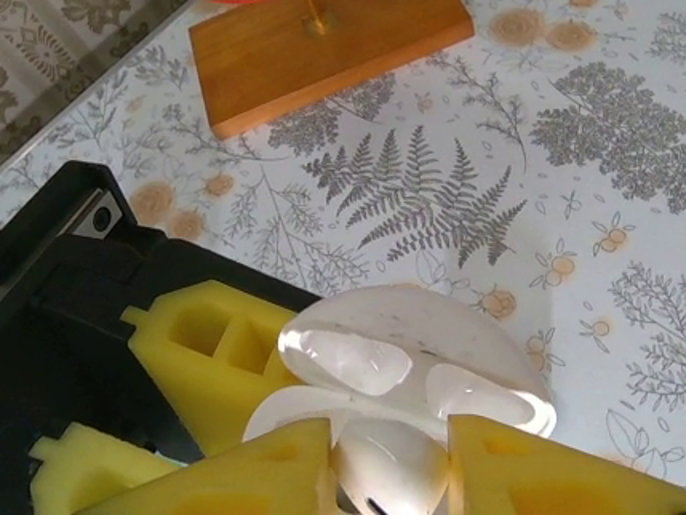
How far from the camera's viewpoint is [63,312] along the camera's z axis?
0.121m

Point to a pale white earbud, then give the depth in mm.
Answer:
(394, 474), 85 mm

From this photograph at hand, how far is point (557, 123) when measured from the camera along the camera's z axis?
1.334ft

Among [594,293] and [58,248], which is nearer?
[58,248]

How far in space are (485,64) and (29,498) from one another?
16.40 inches

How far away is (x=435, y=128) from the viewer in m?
0.432

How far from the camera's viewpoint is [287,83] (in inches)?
18.36

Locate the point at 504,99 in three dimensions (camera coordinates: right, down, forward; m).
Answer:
(0.114, -0.111, 0.427)

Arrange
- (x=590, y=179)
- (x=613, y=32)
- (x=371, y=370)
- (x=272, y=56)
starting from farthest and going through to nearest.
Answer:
(x=272, y=56), (x=613, y=32), (x=590, y=179), (x=371, y=370)

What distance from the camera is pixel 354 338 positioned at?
0.336 ft

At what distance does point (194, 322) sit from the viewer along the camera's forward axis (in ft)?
0.412

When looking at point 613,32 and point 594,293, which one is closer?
point 594,293

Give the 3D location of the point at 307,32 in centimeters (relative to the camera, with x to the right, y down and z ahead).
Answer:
(-2.8, -17.8, 48.5)

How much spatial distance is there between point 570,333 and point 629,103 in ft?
0.546

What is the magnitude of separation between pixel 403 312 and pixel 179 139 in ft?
1.405

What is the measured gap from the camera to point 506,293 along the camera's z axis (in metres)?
0.366

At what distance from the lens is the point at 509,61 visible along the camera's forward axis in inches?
17.31
